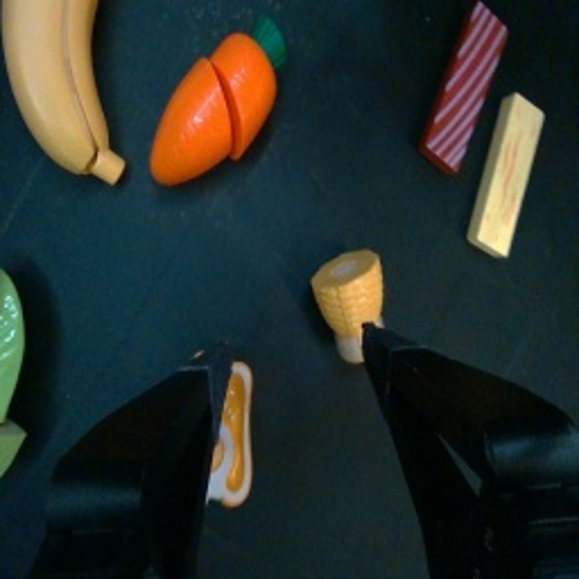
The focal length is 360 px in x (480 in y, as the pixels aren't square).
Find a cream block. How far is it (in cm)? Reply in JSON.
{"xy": [505, 175], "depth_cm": 23.1}
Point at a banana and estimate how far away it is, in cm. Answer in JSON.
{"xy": [59, 91], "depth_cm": 16.0}
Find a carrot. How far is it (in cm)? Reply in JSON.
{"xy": [215, 114], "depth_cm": 17.0}
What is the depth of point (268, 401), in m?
0.221
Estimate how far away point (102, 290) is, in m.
0.195
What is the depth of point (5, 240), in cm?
18.3
